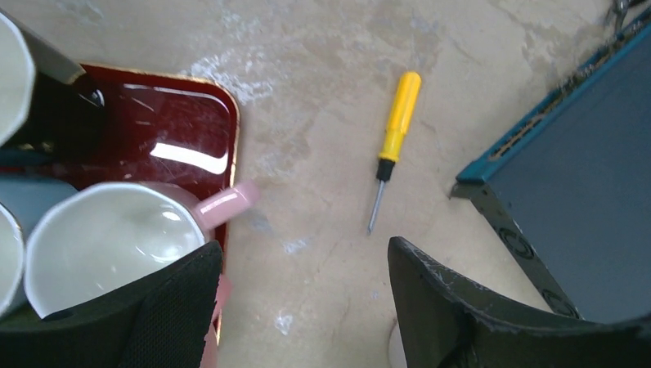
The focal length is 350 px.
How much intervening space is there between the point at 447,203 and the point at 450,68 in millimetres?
127

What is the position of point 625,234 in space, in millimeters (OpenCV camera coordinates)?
(277, 46, 321)

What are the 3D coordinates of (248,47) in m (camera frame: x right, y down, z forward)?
(-0.065, -0.114, 0.293)

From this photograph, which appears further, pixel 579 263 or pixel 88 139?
pixel 579 263

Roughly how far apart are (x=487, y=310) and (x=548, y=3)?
0.390 metres

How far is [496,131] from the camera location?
1.116ft

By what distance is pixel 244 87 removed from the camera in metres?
0.294

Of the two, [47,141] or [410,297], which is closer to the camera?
[410,297]

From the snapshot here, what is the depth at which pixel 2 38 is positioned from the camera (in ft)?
0.539

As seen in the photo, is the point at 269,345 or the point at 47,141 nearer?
the point at 47,141

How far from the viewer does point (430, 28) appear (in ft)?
1.062

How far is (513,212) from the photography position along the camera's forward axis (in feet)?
0.975

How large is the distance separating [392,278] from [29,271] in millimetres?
169

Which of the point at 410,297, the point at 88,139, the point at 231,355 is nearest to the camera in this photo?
the point at 410,297

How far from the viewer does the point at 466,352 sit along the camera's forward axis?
71 mm

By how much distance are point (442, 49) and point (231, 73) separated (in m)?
0.193

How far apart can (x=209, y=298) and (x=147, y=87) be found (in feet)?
0.695

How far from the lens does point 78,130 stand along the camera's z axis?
0.227 meters

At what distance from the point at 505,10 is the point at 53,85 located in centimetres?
37.2

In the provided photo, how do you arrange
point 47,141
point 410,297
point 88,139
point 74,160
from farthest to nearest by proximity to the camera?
point 74,160 → point 88,139 → point 47,141 → point 410,297

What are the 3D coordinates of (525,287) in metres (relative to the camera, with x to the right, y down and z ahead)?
(0.202, 0.105, 0.352)

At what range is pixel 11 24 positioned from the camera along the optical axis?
0.527 feet

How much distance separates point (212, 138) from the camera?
288mm
